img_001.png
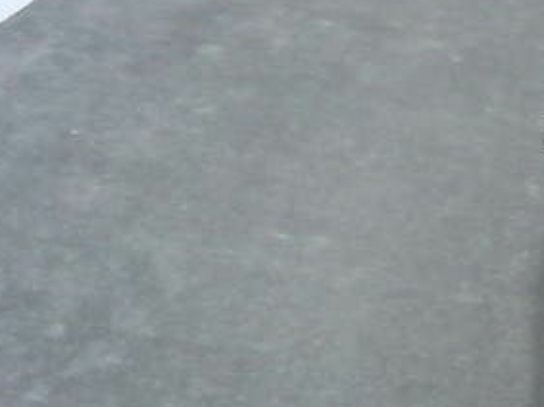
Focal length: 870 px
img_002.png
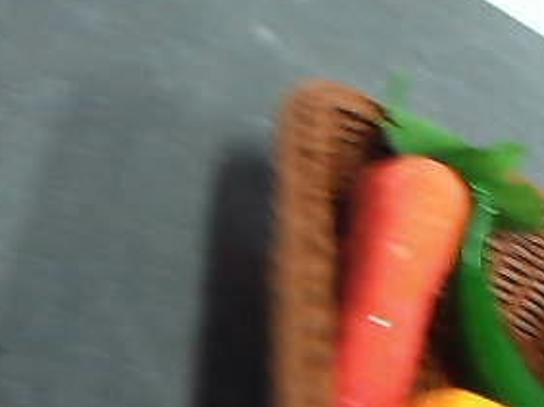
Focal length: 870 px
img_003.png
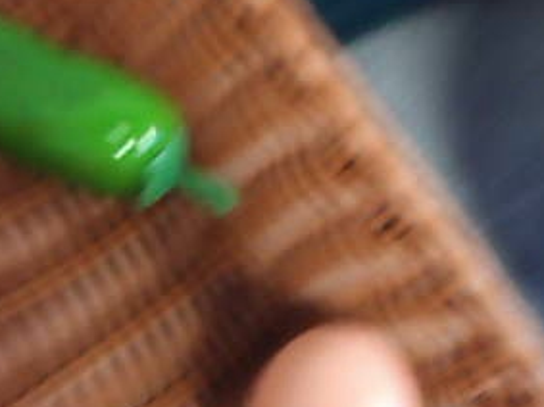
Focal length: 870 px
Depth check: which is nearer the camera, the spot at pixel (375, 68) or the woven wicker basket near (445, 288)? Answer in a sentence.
Comparing the spot at pixel (375, 68) and the woven wicker basket near (445, 288), the smaller distance from the camera belongs to the woven wicker basket near (445, 288).
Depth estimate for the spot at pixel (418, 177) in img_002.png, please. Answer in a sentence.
The distance between the lens and the spot at pixel (418, 177) in img_002.png is 0.300 m.
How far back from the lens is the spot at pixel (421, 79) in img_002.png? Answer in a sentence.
Looking through the camera, the spot at pixel (421, 79) in img_002.png is about 0.559 m away.
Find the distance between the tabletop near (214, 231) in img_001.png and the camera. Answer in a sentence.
The range from the camera to the tabletop near (214, 231) in img_001.png is 0.389 m.
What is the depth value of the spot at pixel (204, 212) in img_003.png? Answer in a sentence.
The scene depth at the spot at pixel (204, 212) in img_003.png is 0.251 m.
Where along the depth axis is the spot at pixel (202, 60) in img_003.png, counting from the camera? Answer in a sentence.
The spot at pixel (202, 60) in img_003.png has a depth from the camera of 0.235 m.
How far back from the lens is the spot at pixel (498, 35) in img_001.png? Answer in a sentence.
The image puts the spot at pixel (498, 35) in img_001.png at a depth of 0.596 m.
